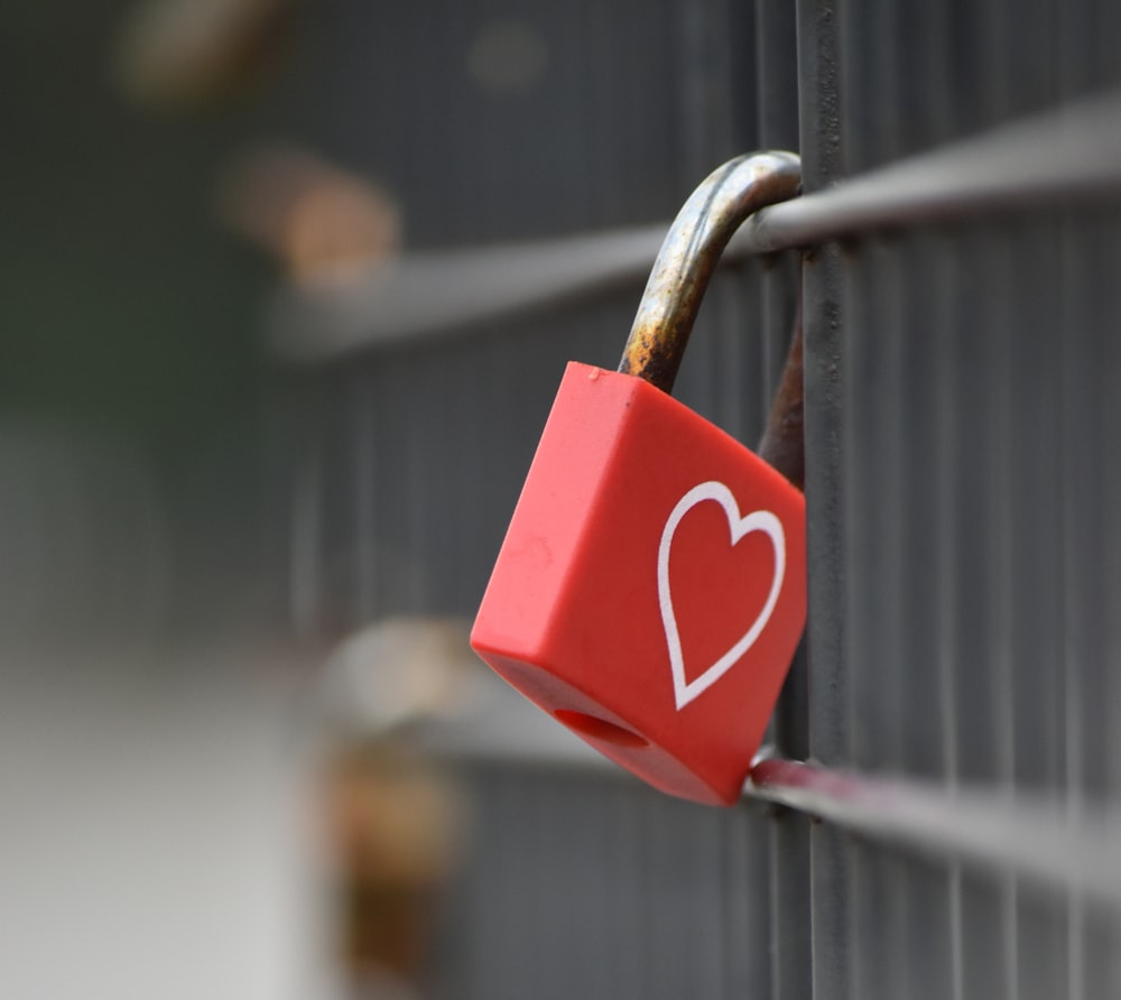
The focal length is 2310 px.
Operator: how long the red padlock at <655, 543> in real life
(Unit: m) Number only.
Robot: 0.064
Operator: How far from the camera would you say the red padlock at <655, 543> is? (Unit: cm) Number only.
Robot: 24.1
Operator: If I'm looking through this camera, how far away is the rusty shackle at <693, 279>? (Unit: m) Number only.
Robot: 0.248
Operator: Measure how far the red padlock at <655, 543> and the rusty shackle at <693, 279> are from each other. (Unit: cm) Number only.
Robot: 2.9
